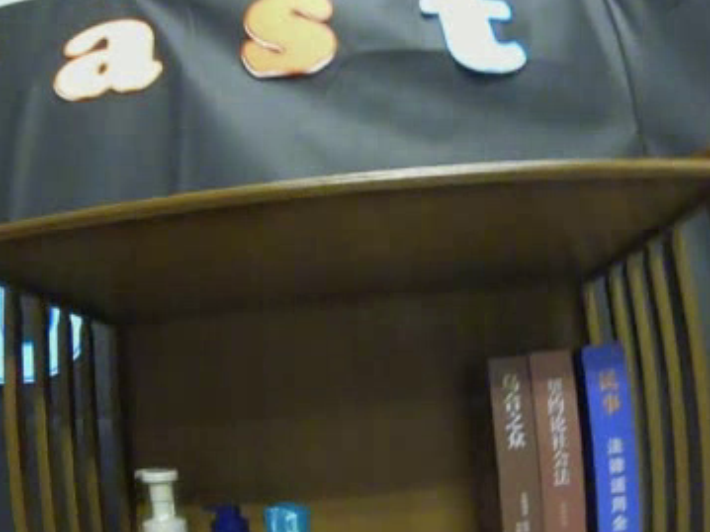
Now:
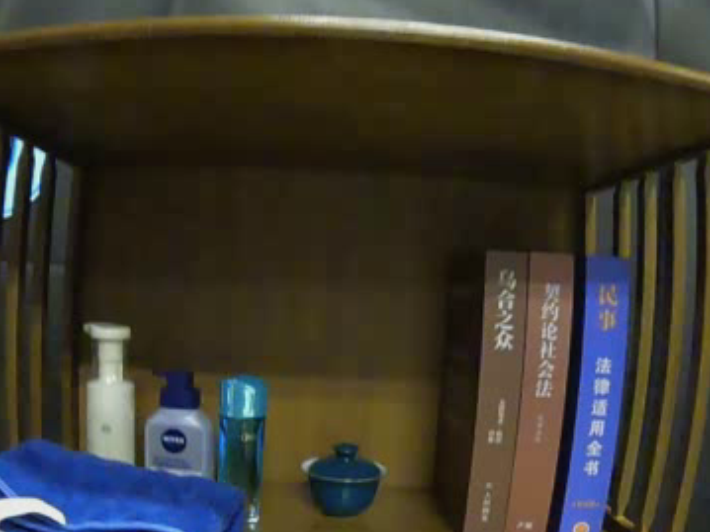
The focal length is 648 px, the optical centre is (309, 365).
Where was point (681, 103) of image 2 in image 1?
[639, 190]
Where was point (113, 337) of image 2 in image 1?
[163, 479]
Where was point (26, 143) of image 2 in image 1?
[62, 309]
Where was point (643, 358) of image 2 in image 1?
[653, 431]
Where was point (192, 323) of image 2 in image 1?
[235, 461]
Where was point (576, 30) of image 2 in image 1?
[555, 120]
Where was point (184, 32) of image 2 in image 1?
[175, 208]
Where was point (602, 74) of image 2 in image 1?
[541, 184]
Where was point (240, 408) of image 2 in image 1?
[285, 531]
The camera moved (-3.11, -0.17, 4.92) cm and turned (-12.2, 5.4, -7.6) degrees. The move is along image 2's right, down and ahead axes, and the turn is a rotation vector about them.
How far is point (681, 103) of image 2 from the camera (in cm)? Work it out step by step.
Match in image 1: (639, 190)
Lens distortion: too large to triangulate
Depth ≈ 31.6 cm
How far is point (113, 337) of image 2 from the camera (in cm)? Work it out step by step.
Match in image 1: (163, 479)
Lens distortion: too large to triangulate
Depth ≈ 51.8 cm
